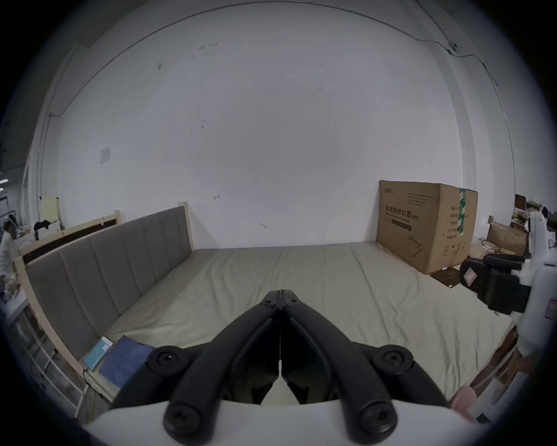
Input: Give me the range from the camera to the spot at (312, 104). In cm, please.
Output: It's 98.2 cm away.
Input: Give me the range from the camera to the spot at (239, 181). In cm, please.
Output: It's 111.1 cm away.
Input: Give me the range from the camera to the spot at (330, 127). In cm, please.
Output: It's 102.4 cm away.
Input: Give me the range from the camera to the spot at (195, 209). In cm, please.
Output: It's 115.1 cm away.
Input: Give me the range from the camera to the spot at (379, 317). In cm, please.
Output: It's 45.3 cm away.
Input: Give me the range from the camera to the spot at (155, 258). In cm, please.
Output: It's 72.5 cm away.
